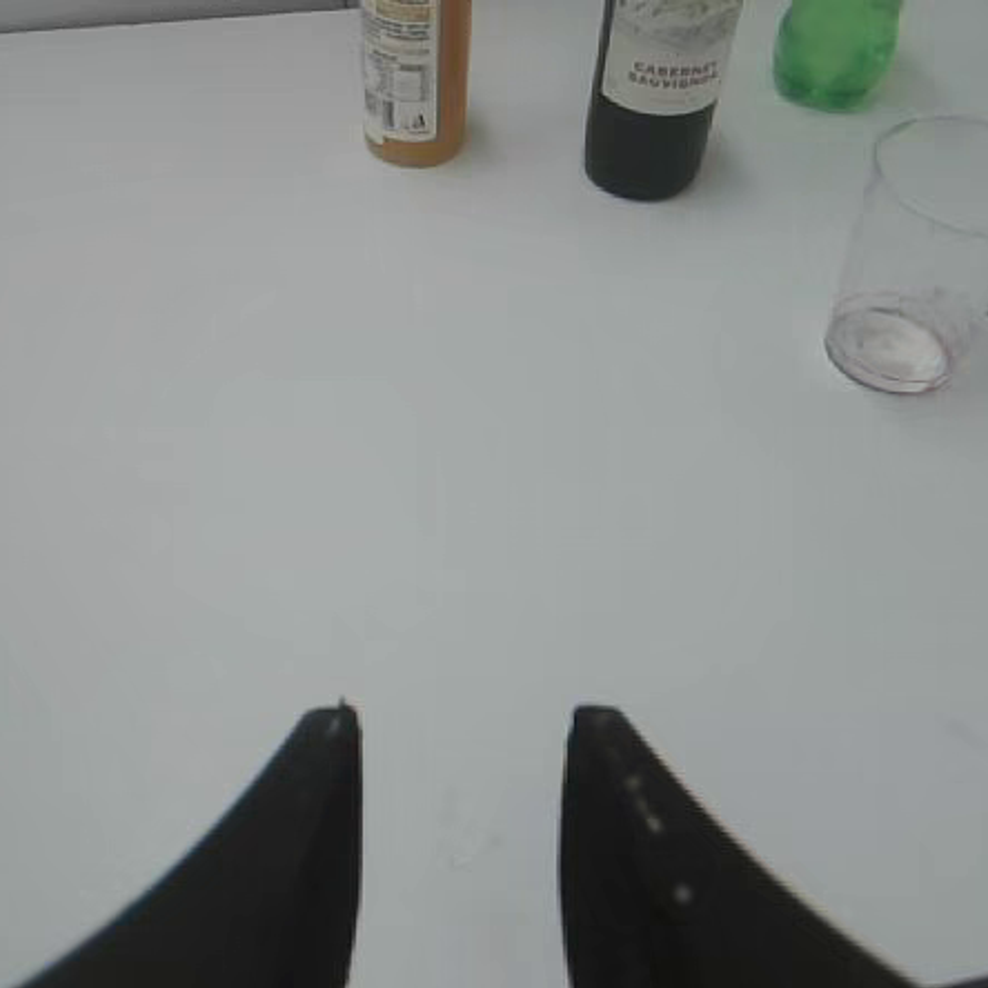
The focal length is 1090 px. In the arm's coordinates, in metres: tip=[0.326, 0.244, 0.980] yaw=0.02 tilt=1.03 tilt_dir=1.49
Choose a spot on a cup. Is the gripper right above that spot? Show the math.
Cup: at (944, 252)
Spot straight below the gripper: below the image
Gap right in the image ≈ 0.192 m
Gap up in the image ≈ 0.260 m
Image right, in the arm's axes = (cos(yaw), sin(yaw)) = (cos(0.02), sin(0.02)) = (1.000, 0.020)
Image up, in the arm's axes = (-sin(yaw), cos(yaw)) = (-0.020, 1.000)
Move = gap right × image right + gap up × image up = 0.192 × (1.000, 0.020) + 0.260 × (-0.020, 1.000) = (0.187, 0.264) m
New position = tip + move = (0.326, 0.244) + (0.187, 0.264) = (0.513, 0.508) m
Length of the move = √(0.187² + 0.264²) = 0.324 m
Lined up (within 0.02 m)? 0.324 ≥ 0.02, so no
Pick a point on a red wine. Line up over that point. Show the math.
Red wine: at (662, 96)
Spot straight below the gripper: below the image
Gap right in the image ≈ 0.113 m
Gap up in the image ≈ 0.382 m
Image right, in the arm's axes = (cos(yaw), sin(yaw)) = (cos(0.02), sin(0.02)) = (1.000, 0.020)
Image up, in the arm's axes = (-sin(yaw), cos(yaw)) = (-0.020, 1.000)
Move = gap right × image right + gap up × image up = 0.113 × (1.000, 0.020) + 0.382 × (-0.020, 1.000) = (0.105, 0.384) m
New position = tip + move = (0.326, 0.244) + (0.105, 0.384) = (0.431, 0.628) m
Length of the move = √(0.105² + 0.384²) = 0.398 m
Lined up to begin with (within 0.02 m)? 0.398 ≥ 0.02, so no
